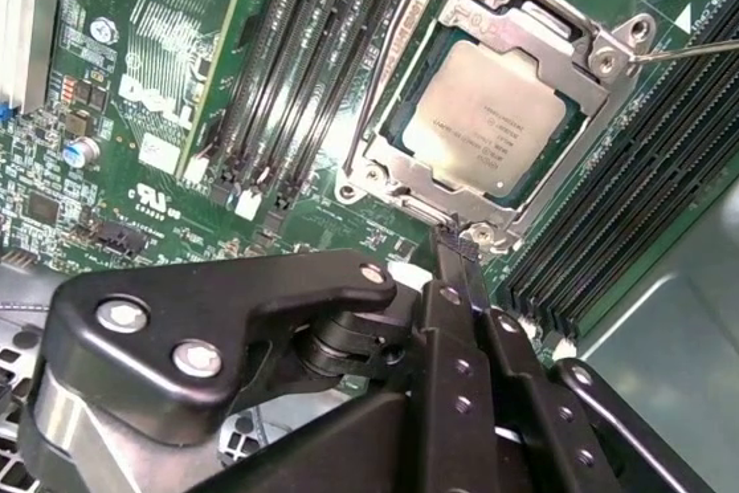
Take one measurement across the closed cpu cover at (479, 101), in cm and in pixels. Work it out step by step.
Physical size ≈ 7.6 cm
Endpoints: (380, 62), (590, 146)
Apparent size = sqrt((590 - 380)^2 + (146 - 62)^2) = 226 px
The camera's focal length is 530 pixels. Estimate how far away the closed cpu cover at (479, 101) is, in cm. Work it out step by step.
Depth = focal length * physical size / apparent size = 530 * 7.6 / 226 = 17.8 cm
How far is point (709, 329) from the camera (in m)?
0.172
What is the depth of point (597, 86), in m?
0.164
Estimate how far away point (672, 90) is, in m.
0.169
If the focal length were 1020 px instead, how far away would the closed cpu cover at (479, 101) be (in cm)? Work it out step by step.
Depth = focal length * physical size / apparent size = 1020 * 7.6 / 226 = 34.3 cm
